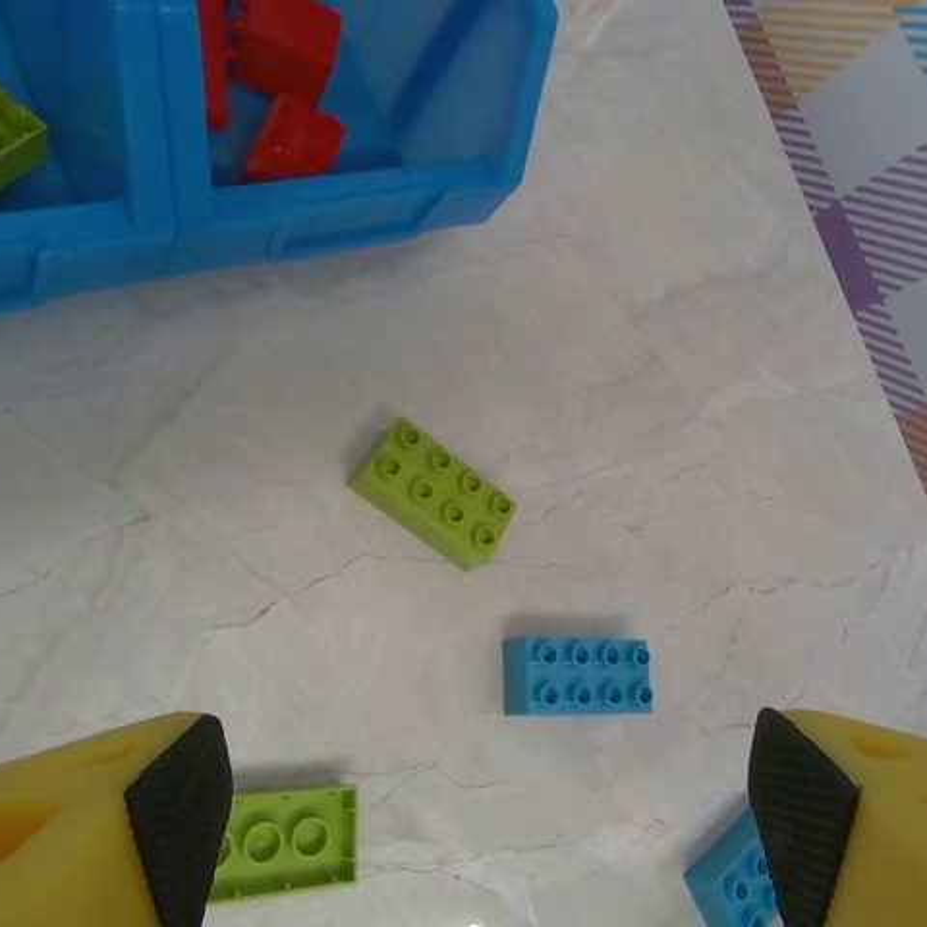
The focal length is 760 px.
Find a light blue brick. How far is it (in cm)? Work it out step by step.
Position in the image: (576, 676)
Opposite edges: (578, 636), (578, 715)
Span in the image = 715 − 636 = 79 px
Real span ≈ 3.2 cm
Distance = focal length × real span ÷ span in the image = 760 × 3.2 ÷ 79 = 30.8 cm
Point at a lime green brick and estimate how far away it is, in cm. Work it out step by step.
Position in the image: (433, 495)
Opposite edges: (373, 449), (499, 544)
Span in the image = √((499 − 373)² + (544 − 449)²) = 158 px
Real span ≈ 6.4 cm
Distance = focal length × real span ÷ span in the image = 760 × 6.4 ÷ 158 = 30.8 cm
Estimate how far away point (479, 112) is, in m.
0.324
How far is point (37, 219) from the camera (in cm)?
22.5
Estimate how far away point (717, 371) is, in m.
0.443
